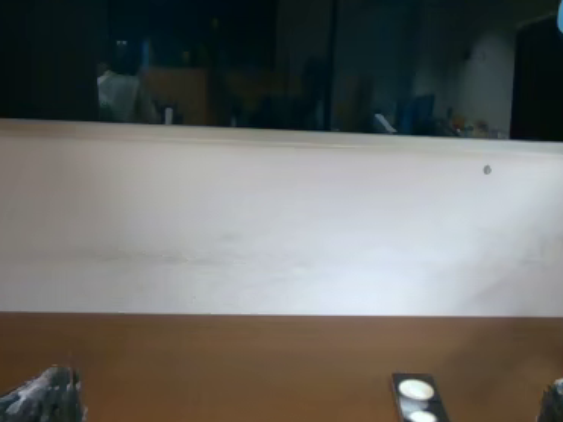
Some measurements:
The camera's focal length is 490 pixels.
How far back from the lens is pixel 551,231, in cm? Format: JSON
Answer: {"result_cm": 103.5}
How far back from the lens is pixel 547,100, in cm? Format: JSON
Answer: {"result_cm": 102.3}
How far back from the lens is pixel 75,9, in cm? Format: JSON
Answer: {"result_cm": 94.1}
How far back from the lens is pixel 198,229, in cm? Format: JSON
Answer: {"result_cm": 100.6}
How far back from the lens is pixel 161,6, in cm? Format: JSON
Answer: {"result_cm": 94.6}
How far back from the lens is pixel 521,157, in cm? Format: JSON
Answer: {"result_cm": 99.7}
